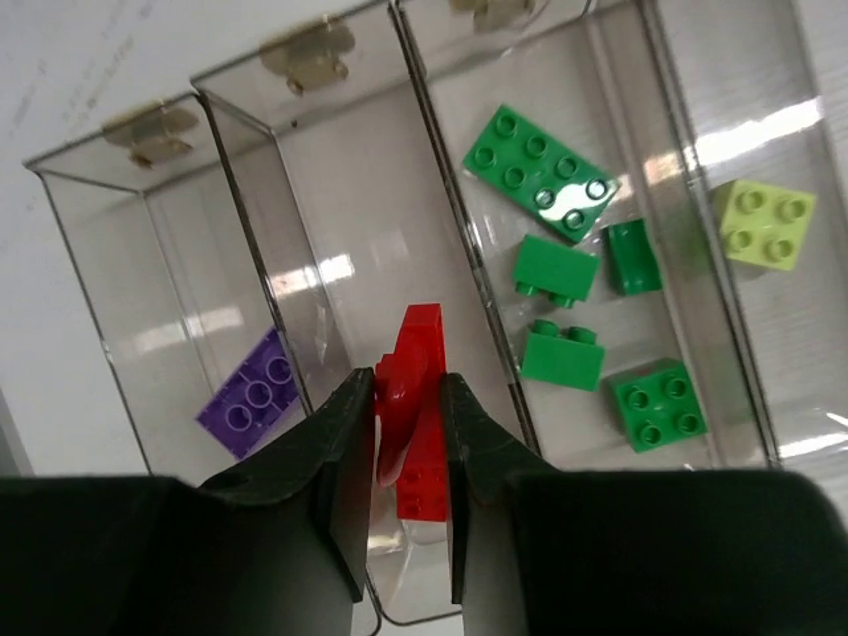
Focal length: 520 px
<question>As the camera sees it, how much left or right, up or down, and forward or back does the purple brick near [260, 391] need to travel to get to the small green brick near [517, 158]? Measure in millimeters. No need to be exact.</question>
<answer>119 millimetres to the right / 104 millimetres up / 19 millimetres back</answer>
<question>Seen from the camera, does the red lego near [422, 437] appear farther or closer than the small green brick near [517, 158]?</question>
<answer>Closer</answer>
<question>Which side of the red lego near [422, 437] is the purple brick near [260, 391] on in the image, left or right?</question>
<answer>Left</answer>
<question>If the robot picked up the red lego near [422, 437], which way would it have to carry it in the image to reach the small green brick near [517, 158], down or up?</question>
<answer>Up</answer>
